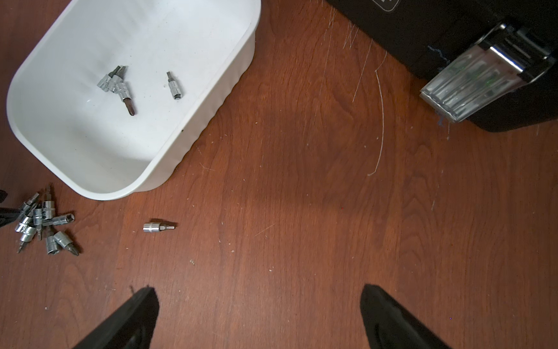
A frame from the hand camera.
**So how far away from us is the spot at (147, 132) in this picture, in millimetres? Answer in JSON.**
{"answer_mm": 242}

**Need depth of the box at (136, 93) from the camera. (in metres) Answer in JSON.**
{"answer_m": 0.247}

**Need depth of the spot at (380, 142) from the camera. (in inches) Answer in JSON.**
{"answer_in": 9.7}

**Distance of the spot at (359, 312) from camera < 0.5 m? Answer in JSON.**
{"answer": true}

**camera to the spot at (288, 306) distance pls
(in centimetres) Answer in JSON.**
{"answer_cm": 22.5}

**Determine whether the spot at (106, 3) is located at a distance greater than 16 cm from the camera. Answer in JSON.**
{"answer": true}

